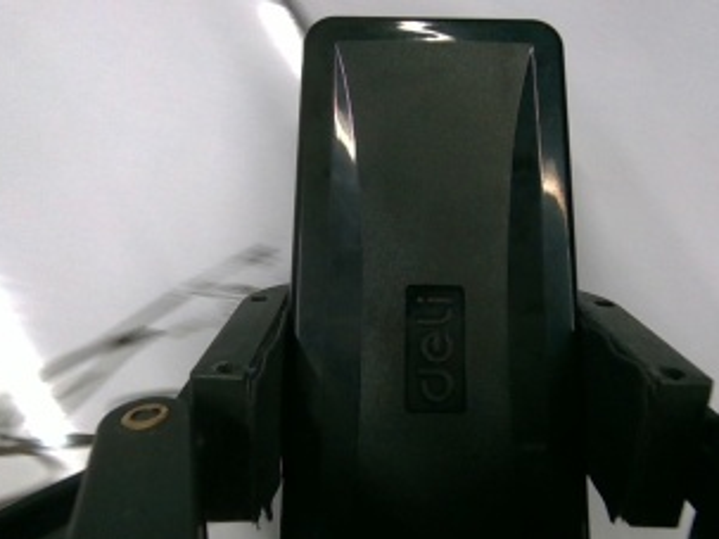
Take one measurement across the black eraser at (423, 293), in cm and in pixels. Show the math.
True span ~ 4.2 cm
Opposite edges: (293, 293), (573, 293)
Apparent span = 573 - 293 = 280 px
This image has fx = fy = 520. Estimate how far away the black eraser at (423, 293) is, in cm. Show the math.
Distance = focal length * true span / apparent span = 520 * 4.2 / 280 = 7.8 cm
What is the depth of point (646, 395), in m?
0.063
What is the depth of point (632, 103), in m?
0.146
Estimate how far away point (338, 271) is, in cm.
7.7
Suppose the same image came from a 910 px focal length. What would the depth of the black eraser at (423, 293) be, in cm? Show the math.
Distance = focal length * true span / apparent span = 910 * 4.2 / 280 = 13.7 cm
